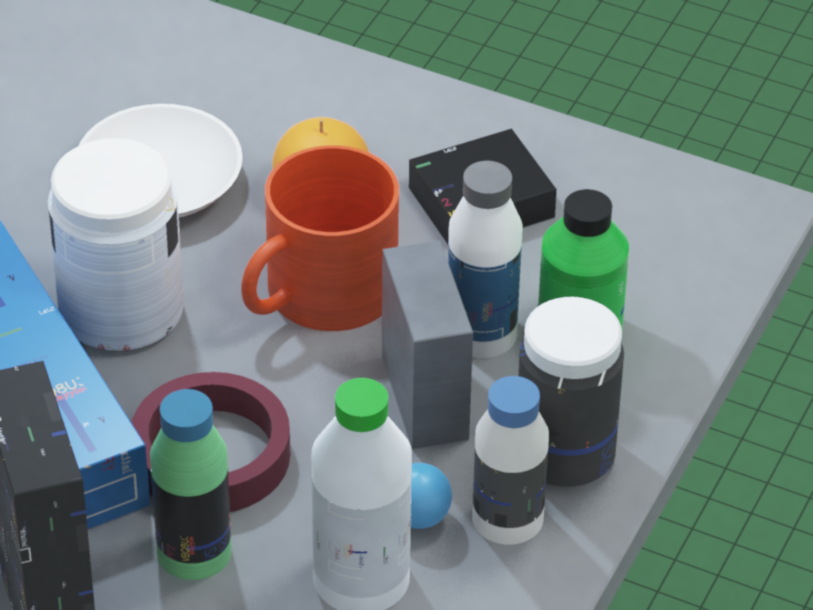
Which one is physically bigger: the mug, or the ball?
the mug
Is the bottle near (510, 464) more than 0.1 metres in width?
no
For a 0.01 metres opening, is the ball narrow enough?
no
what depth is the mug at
1.95 metres
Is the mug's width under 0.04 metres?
no
